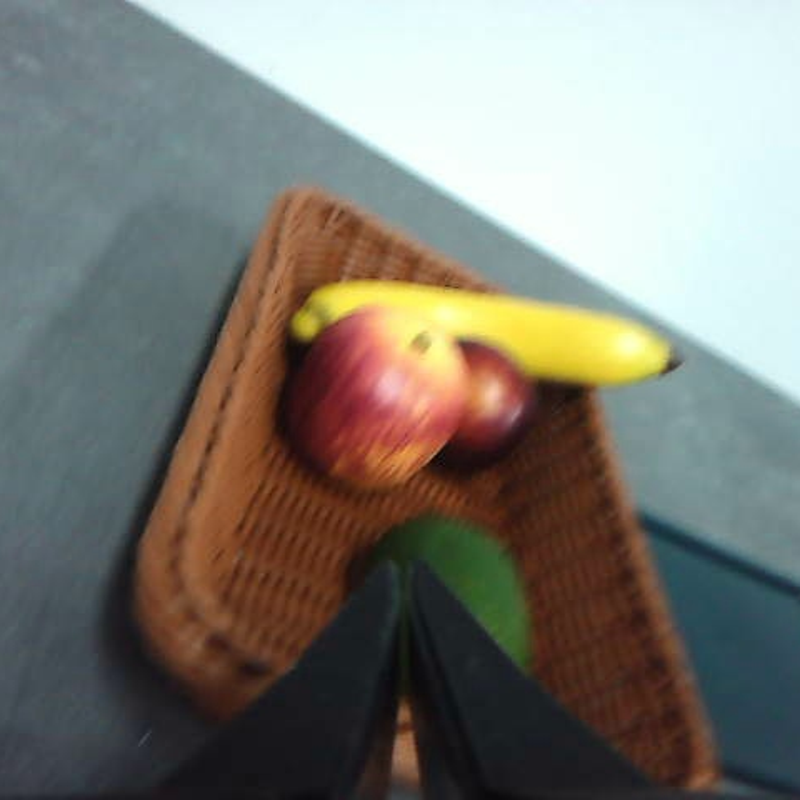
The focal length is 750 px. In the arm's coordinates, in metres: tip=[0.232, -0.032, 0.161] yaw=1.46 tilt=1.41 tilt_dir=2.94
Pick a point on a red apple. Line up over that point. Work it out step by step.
Red apple: at (375, 394)
Spot straight below the gripper: below the image
Error right in the image ≈ 0.019 m
Error up in the image ≈ 0.159 m
Image right, in the arm's axes = (cos(yaw), sin(yaw)) = (cos(1.46), sin(1.46)) = (0.111, 0.994)
Image up, in the arm's axes = (-sin(yaw), cos(yaw)) = (-0.994, 0.111)
Move = error right * image right + error up * image up = 0.019 * (0.111, 0.994) + 0.159 * (-0.994, 0.111) = (-0.156, 0.037) m
Target = tip + move = (0.232, -0.032) + (-0.156, 0.037) = (0.076, 0.005) m
Length of the move = sqrt((-0.156)^2 + 0.037^2) = 0.160 m
Lined up before the move (within 0.02 m)? 0.160 >= 0.02, so no
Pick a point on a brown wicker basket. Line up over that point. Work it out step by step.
Brown wicker basket: at (234, 550)
Spot straight below the gripper: below the image
Error right in the image ≈ -0.006 m
Error up in the image ≈ 0.113 m
Image right, in the arm's axes = (cos(yaw), sin(yaw)) = (cos(1.46), sin(1.46)) = (0.111, 0.994)
Image up, in the arm's axes = (-sin(yaw), cos(yaw)) = (-0.994, 0.111)
Move = error right * image right + error up * image up = -0.006 * (0.111, 0.994) + 0.113 * (-0.994, 0.111) = (-0.113, 0.007) m
Target = tip + move = (0.232, -0.032) + (-0.113, 0.007) = (0.119, -0.025) m
Length of the move = sqrt((-0.113)^2 + 0.007^2) = 0.113 m
Lined up before the move (within 0.02 m)? 0.113 >= 0.02, so no
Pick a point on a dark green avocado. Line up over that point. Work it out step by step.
Dark green avocado: at (467, 575)
Spot straight below the gripper: below the image
Error right in the image ≈ 0.062 m
Error up in the image ≈ 0.093 m
Image right, in the arm's axes = (cos(yaw), sin(yaw)) = (cos(1.46), sin(1.46)) = (0.111, 0.994)
Image up, in the arm's axes = (-sin(yaw), cos(yaw)) = (-0.994, 0.111)
Move = error right * image right + error up * image up = 0.062 * (0.111, 0.994) + 0.093 * (-0.994, 0.111) = (-0.086, 0.072) m
Target = tip + move = (0.232, -0.032) + (-0.086, 0.072) = (0.146, 0.040) m
Length of the move = sqrt((-0.086)^2 + 0.072^2) = 0.112 m
Lined up before the move (within 0.02 m)? 0.112 >= 0.02, so no
